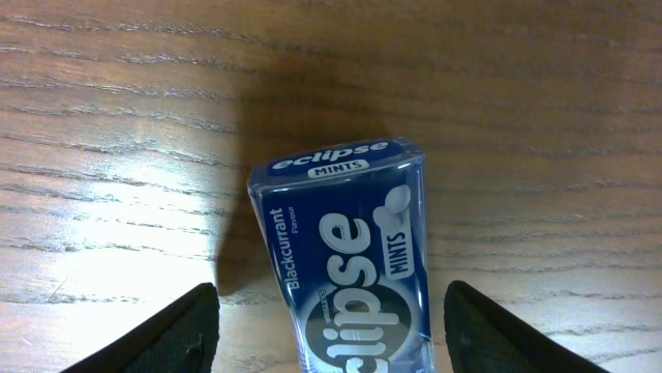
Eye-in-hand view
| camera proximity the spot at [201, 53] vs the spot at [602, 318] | spot at [201, 53] |
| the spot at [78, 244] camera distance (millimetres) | 94 |
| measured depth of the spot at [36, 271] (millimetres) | 95 |
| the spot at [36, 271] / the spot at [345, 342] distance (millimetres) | 90 |
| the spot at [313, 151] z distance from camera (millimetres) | 89 |
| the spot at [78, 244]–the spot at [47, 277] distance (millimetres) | 15 |
